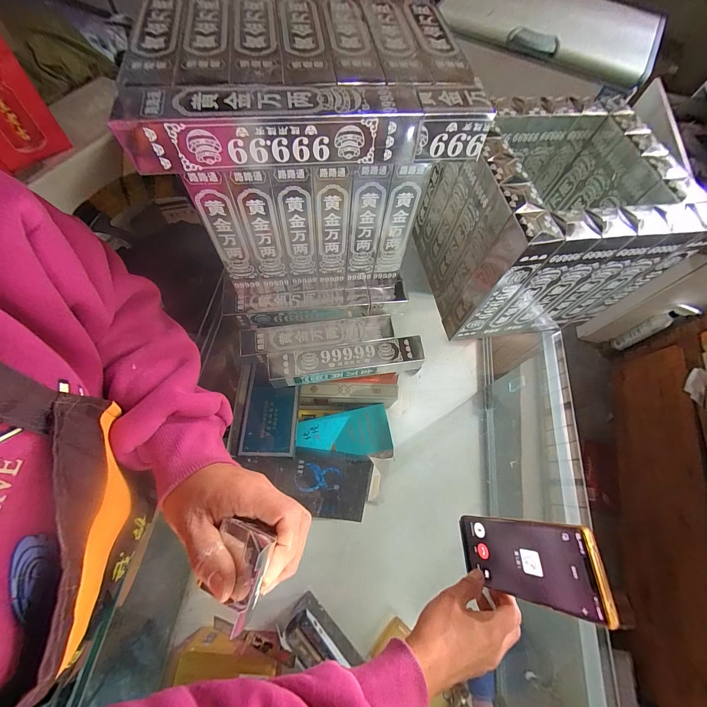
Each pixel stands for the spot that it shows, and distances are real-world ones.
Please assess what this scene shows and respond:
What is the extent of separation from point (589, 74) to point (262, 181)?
1.370m

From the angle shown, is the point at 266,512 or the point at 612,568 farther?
the point at 612,568

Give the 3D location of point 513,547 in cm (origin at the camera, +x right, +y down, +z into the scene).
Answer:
(17.4, 21.1, 32.9)

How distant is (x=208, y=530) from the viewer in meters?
0.206

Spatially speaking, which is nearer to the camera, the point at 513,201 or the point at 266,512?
the point at 266,512

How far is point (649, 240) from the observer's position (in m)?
0.328

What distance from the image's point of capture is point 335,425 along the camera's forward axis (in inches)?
24.26

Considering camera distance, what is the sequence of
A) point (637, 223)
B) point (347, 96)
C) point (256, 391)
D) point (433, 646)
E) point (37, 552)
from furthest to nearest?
point (256, 391)
point (637, 223)
point (433, 646)
point (347, 96)
point (37, 552)

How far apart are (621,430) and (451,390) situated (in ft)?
2.985

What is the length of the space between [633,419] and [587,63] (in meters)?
1.228

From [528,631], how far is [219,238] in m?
0.787

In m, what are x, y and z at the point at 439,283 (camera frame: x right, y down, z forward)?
(0.143, -0.117, 0.502)

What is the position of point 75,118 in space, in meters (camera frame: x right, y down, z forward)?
(-1.148, -0.972, 1.249)

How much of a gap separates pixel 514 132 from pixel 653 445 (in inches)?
46.70

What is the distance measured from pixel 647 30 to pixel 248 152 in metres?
1.572

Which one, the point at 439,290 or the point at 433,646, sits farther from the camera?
the point at 439,290

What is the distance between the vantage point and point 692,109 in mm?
1032

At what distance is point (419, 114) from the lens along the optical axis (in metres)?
0.242

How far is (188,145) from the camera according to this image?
0.234m

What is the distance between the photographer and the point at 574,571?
27.7 cm

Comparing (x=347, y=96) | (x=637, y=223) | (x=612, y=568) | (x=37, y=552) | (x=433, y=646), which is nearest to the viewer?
(x=37, y=552)

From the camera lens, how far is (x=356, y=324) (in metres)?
0.464

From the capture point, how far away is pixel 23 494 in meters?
0.172
